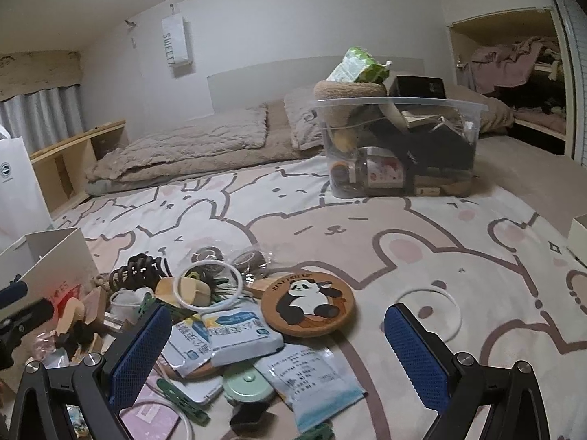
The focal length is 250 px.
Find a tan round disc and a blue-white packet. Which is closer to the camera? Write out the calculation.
Tan round disc: pixel (303, 304), depth ≈ 24.2 cm
Blue-white packet: pixel (309, 380), depth ≈ 17.2 cm
Compare the depths: 17.2 < 24.2
Closer to the camera: blue-white packet
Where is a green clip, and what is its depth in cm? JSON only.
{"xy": [199, 416], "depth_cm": 16.0}
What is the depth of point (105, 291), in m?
0.310
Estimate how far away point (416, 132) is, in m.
0.400
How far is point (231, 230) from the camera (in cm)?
46.3
